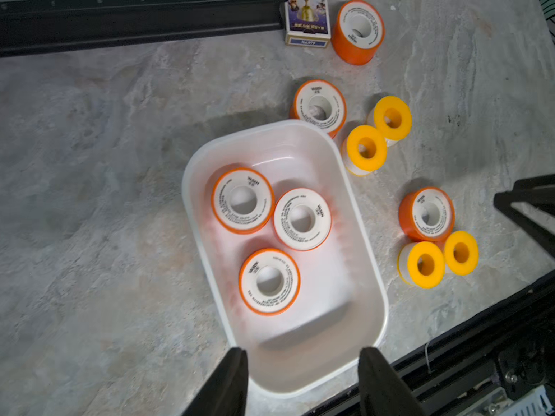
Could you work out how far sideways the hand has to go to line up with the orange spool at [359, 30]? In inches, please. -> 3.2 right
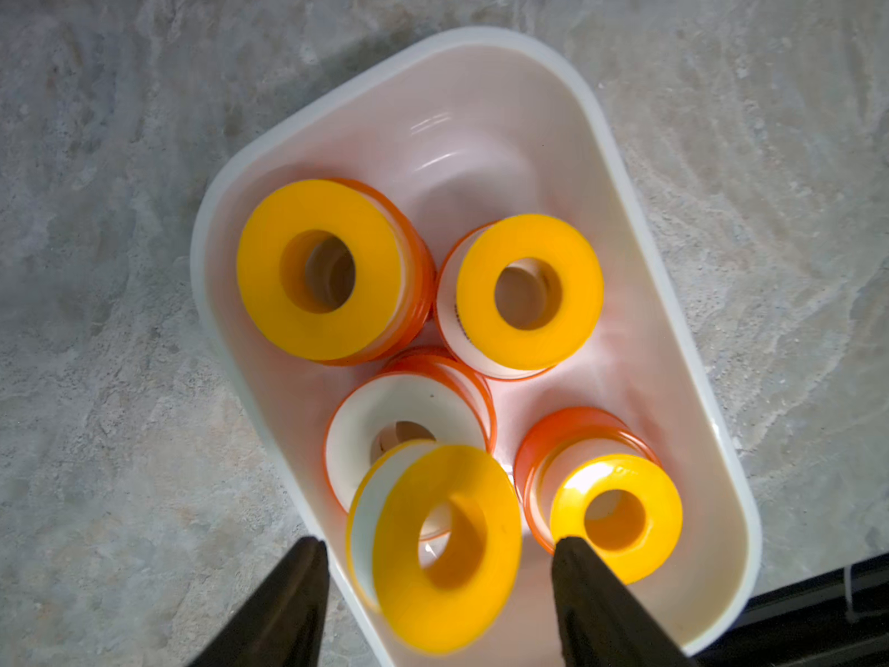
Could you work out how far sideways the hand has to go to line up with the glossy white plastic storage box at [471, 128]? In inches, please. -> 0.6 right
